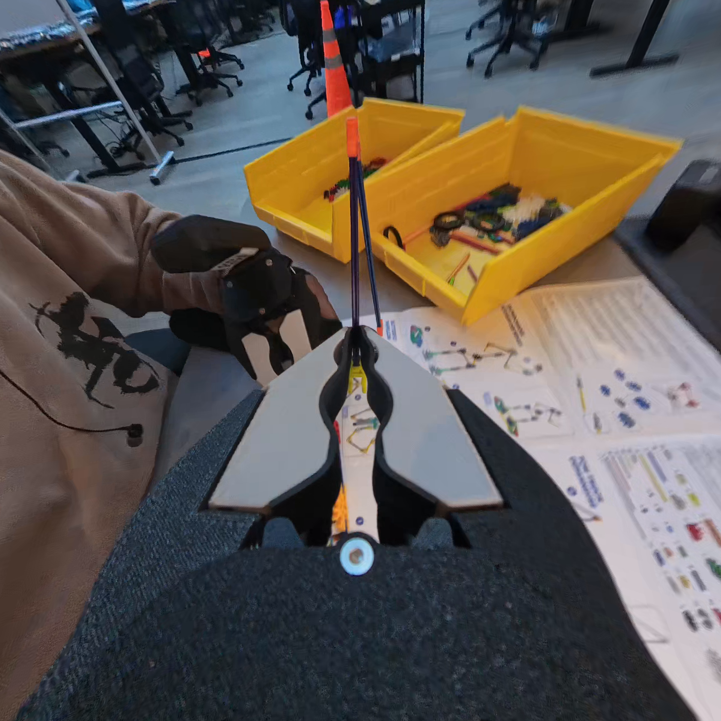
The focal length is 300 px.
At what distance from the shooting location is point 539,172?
0.45 metres

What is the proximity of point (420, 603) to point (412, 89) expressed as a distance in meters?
3.19

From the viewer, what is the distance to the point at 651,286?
13.63 inches

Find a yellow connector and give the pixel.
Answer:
(356, 373)

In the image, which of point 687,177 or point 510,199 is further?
point 510,199

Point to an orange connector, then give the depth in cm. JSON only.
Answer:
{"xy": [352, 136], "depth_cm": 9.7}

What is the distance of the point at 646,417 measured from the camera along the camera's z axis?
267mm

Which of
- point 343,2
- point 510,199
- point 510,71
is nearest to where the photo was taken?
point 510,199

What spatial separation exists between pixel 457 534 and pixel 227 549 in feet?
0.14

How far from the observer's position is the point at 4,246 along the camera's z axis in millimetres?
268

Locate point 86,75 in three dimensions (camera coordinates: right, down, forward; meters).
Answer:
(-2.339, -2.436, 2.587)

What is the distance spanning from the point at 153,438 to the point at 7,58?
3.65 m

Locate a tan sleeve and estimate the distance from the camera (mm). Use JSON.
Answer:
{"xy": [97, 249], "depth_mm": 336}

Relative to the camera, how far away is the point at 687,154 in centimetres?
161.8

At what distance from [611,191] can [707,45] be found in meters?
3.87

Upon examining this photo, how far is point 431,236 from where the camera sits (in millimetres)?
460

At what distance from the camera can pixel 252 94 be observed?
3.46m

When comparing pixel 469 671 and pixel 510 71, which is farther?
pixel 510 71

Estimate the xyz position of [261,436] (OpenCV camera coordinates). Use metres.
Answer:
(-0.026, 0.020, 0.079)

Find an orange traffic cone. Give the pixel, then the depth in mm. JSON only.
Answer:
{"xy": [335, 70], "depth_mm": 2053}

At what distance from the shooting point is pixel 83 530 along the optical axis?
24.9cm
